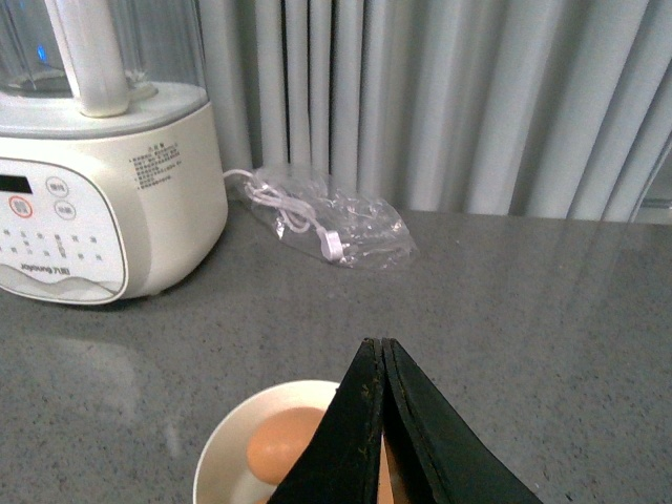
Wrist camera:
Q1. Compute the depth of the spot at pixel <228, 167> in camera coordinates. Give it in centimetres. Round it.
A1. 60

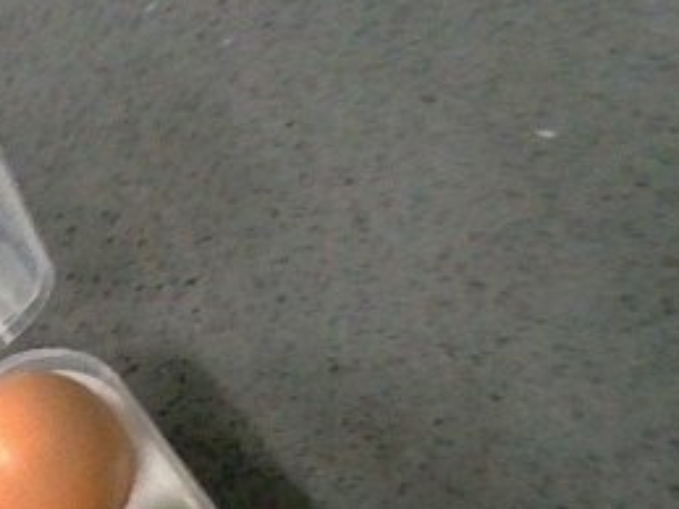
Q2. Compute the depth of the spot at pixel <564, 69> in camera coordinates. Give it in centimetres. Round it.
A2. 32

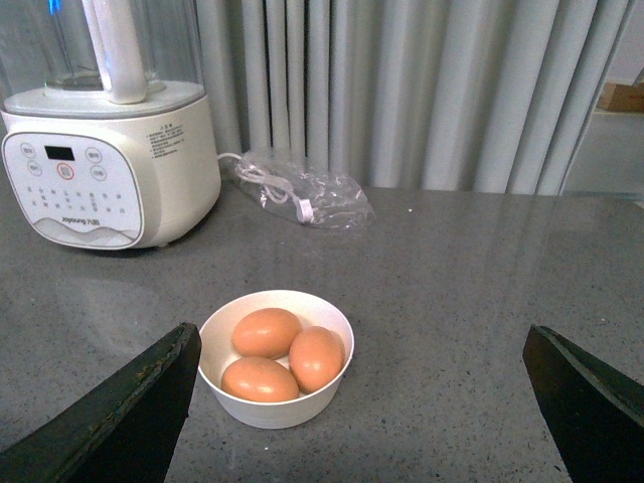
Q3. Compute the depth of the spot at pixel <592, 35> in camera coordinates. Give it in centimetres. Round it.
A3. 55

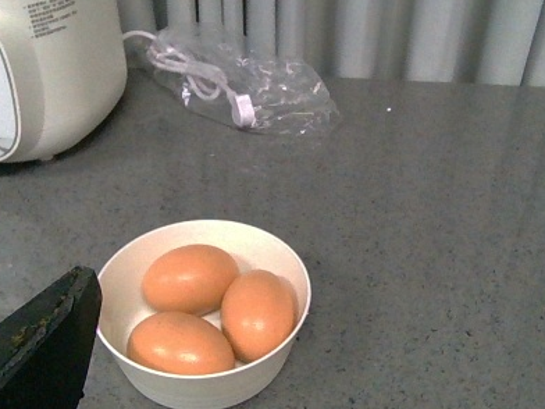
Q4. Compute the depth of the spot at pixel <21, 329> in camera coordinates. Give it in centimetres. Round it.
A4. 8

